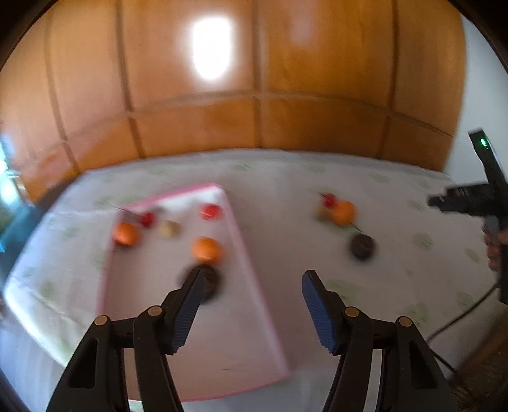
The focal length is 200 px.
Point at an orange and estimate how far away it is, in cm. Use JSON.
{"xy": [207, 249], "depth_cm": 22.4}
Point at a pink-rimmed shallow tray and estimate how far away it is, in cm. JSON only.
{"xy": [231, 352], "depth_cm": 16.2}
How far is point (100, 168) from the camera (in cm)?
54.3
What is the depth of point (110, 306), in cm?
17.8
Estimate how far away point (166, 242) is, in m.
0.27
